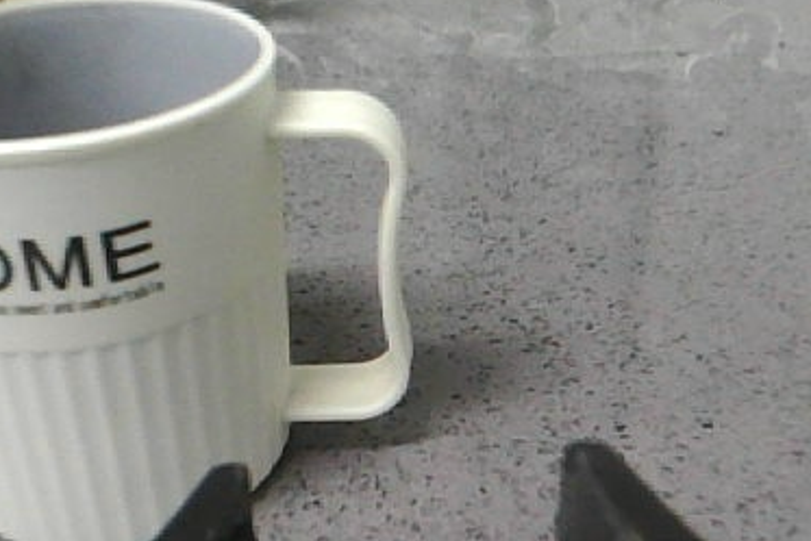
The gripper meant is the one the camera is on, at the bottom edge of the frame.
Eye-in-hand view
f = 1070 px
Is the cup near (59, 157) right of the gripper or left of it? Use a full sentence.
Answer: With respect to the fingers, the cup near (59, 157) is located on the left.
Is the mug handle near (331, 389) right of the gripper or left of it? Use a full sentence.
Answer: With respect to the fingers, the mug handle near (331, 389) is located on the left.
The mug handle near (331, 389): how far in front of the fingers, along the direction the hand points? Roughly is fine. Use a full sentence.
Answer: Ignoring sideways offset, the mug handle near (331, 389) is ahead of the fingertips along the gripper's pointing direction by 0.12 m.
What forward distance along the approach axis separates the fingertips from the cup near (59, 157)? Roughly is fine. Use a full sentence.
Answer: Measured along the approach axis, the fingertips are short of the cup near (59, 157) by 0.07 m.
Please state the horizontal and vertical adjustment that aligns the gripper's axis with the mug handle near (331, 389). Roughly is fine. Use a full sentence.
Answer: In the gripper frame, pointing the fingers straight at the mug handle near (331, 389) calls for a shift of 0.02 m to the left and 0.05 m down.
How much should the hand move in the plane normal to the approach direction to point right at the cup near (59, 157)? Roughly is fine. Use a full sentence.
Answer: The alignment correction needed for the cup near (59, 157) in the tool frame is 0.06 m to the left and 0.02 m up.
